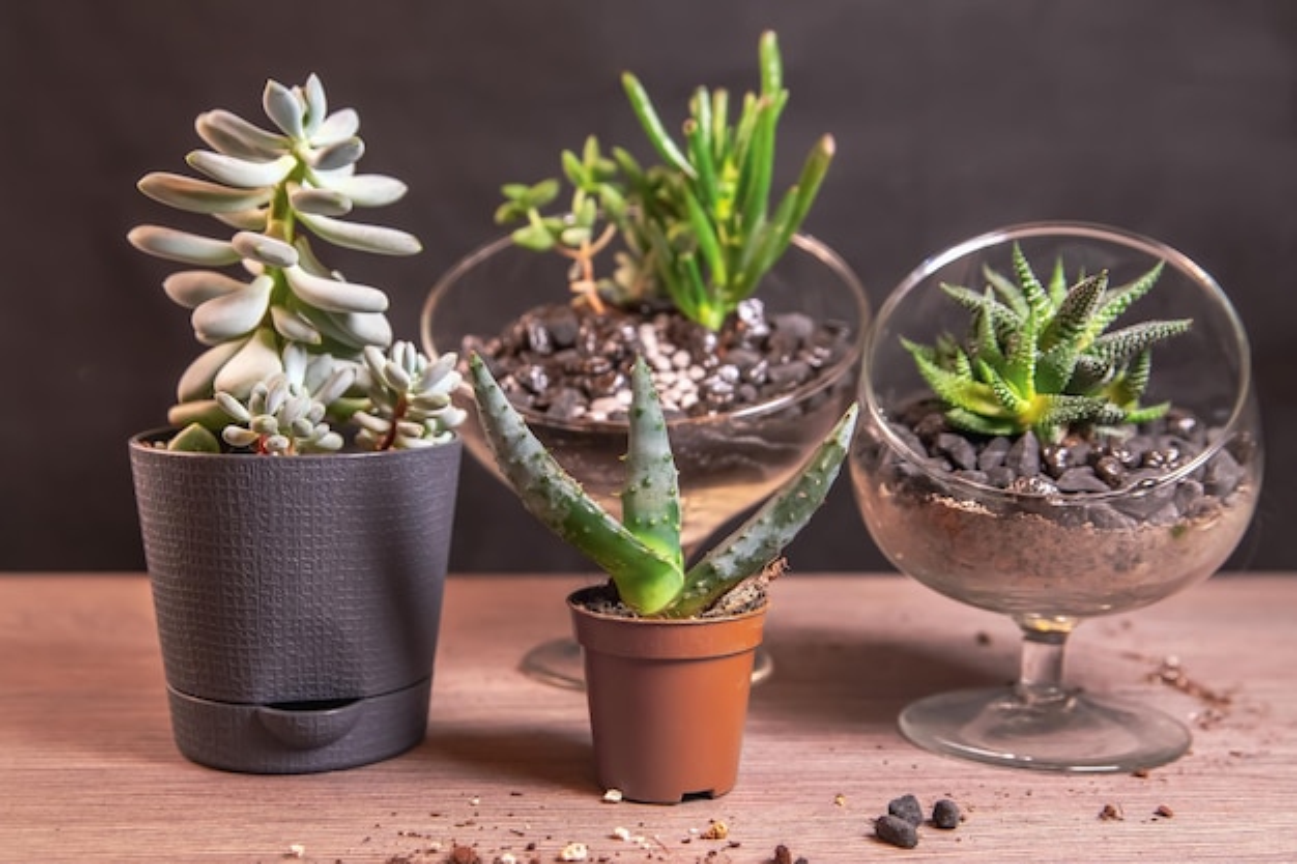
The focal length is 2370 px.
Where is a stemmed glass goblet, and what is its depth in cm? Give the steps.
Pixel: (1053, 525)
Endpoints: (1028, 765), (1094, 226)
Apparent span = sqrt((1094 - 1028)**2 + (765 - 226)**2) = 543 px
Physical span ~ 16.4 cm
Distance = focal length * physical span / apparent span = 2370 * 16.4 / 543 = 71.6 cm
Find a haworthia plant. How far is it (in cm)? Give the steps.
Pixel: (651, 504)
Endpoints: (494, 454), (788, 541)
Apparent span = sqrt((788 - 494)**2 + (541 - 454)**2) = 307 px
Physical span ~ 8.4 cm
Distance = focal length * physical span / apparent span = 2370 * 8.4 / 307 = 64.8 cm
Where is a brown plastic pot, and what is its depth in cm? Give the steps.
Pixel: (666, 699)
Endpoints: (606, 589), (688, 796)
Apparent span = sqrt((688 - 606)**2 + (796 - 589)**2) = 223 px
Physical span ~ 6.2 cm
Distance = focal length * physical span / apparent span = 2370 * 6.2 / 223 = 65.9 cm
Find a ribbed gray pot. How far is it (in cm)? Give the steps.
Pixel: (295, 599)
Endpoints: (286, 458), (307, 769)
Apparent span = sqrt((307 - 286)**2 + (769 - 458)**2) = 312 px
Physical span ~ 8.9 cm
Distance = focal length * physical span / apparent span = 2370 * 8.9 / 312 = 67.6 cm
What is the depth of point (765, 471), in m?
0.782
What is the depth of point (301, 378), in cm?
68.7
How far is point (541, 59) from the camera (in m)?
0.984
